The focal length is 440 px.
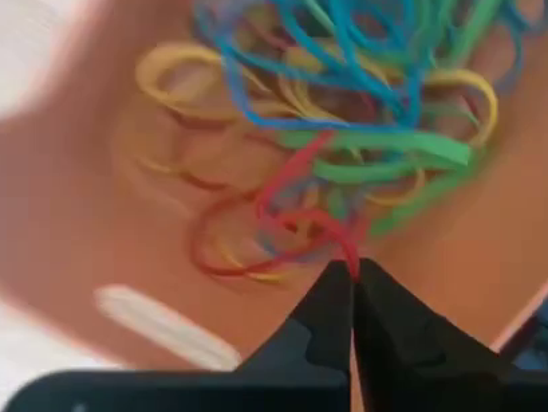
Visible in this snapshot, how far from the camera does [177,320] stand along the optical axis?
205mm

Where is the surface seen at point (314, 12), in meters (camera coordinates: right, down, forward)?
(0.014, -0.069, 0.154)

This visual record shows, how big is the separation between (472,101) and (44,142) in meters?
0.169

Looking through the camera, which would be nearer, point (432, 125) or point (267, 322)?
point (432, 125)

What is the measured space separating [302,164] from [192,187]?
4.8 centimetres

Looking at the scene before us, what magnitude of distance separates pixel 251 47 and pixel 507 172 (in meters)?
0.102

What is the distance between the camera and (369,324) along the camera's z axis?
3.07 inches

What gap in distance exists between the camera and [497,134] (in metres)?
0.155

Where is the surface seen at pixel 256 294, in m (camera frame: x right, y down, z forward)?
(-0.007, 0.039, 0.197)

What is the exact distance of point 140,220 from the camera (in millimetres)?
191

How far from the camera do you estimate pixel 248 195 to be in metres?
0.183

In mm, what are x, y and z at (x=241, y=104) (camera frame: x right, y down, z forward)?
(-12, -39, 170)

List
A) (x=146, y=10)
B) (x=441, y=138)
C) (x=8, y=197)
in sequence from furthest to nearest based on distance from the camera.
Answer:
(x=8, y=197), (x=146, y=10), (x=441, y=138)

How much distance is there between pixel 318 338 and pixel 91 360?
7.26 inches

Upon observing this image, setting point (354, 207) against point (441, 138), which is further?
point (354, 207)

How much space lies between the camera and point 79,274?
200 mm

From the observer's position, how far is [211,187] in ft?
0.605

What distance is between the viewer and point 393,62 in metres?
0.151

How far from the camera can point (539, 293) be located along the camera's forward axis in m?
0.112

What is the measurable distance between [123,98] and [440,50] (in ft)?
0.400

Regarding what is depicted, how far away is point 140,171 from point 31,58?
58mm

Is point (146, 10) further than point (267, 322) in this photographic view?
No

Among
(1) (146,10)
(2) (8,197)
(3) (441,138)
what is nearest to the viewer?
(3) (441,138)
